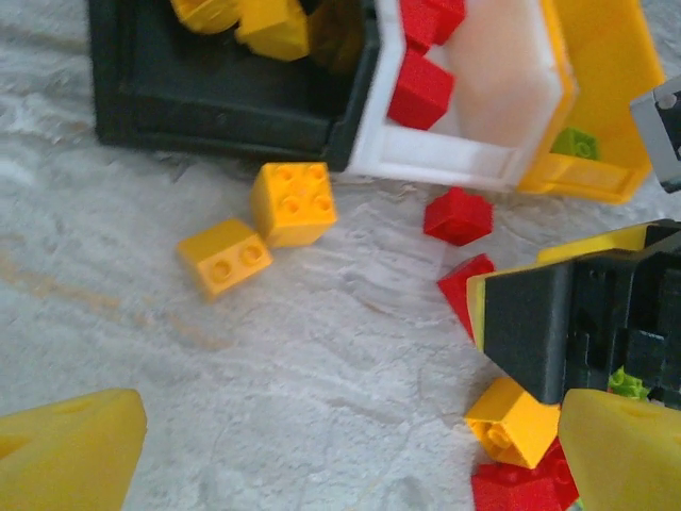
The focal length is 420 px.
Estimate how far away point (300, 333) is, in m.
0.222
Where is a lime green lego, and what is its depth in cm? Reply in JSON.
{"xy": [572, 143], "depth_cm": 32.7}
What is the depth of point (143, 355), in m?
0.189
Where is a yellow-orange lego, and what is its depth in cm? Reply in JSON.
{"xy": [292, 199], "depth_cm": 19.5}
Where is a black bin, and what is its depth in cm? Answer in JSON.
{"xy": [294, 116], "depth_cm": 20.5}
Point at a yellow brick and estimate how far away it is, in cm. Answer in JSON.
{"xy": [514, 426], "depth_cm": 22.3}
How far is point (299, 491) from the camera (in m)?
0.200
